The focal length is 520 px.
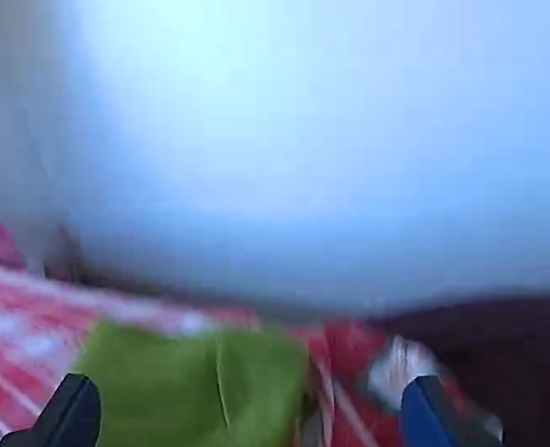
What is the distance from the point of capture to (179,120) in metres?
1.565

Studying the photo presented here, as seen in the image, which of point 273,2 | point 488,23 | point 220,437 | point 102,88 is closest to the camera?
point 220,437

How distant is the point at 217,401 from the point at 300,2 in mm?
1067

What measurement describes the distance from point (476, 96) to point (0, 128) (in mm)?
1928

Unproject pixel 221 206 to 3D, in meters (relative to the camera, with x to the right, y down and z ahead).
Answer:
(-0.168, -0.054, 1.602)

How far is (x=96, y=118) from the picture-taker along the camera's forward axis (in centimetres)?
180.8

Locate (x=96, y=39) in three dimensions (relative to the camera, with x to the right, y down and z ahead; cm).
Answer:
(-62.2, -65.2, 165.2)

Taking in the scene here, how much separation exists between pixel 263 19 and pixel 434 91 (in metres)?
0.483

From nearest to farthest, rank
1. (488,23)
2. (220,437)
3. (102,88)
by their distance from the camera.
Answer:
(220,437) → (488,23) → (102,88)

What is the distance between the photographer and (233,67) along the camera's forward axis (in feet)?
4.522

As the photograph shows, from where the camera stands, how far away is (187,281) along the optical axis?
184.2 centimetres

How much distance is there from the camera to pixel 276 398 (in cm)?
38.0

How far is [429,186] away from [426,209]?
0.192 ft

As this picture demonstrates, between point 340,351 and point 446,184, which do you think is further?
point 446,184

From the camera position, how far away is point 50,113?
6.459 feet

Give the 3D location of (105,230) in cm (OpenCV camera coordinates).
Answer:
(-69.9, 2.7, 204.2)

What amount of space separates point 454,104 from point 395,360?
2.721 ft

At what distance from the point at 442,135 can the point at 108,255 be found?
148.8 cm

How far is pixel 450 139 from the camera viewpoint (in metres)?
1.130

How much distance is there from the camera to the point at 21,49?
76.00 inches

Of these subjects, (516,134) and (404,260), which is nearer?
(516,134)

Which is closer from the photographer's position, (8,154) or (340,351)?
(340,351)

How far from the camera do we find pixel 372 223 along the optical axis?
1318 mm
